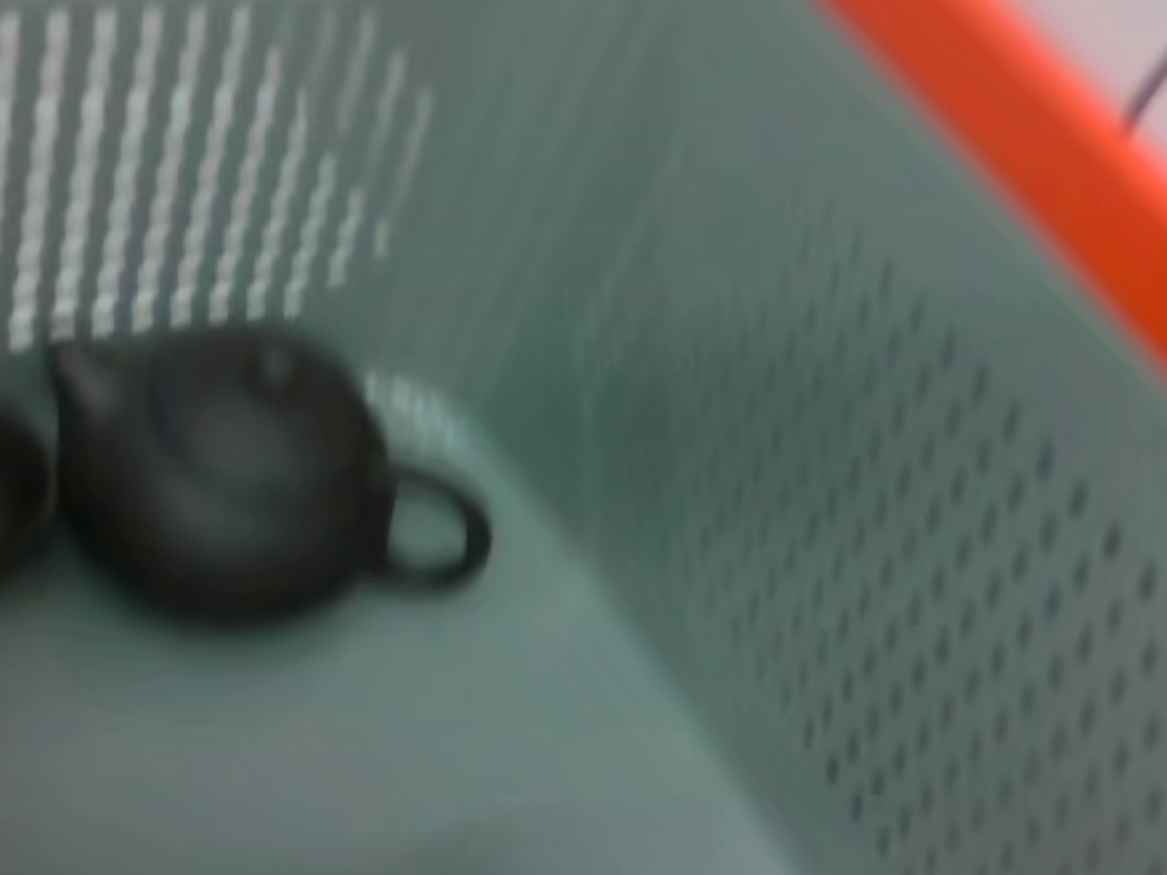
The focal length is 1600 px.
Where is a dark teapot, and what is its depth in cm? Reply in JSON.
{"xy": [234, 486], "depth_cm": 38.2}
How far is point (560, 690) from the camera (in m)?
0.446
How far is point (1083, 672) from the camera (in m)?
0.342
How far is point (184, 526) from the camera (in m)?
0.384
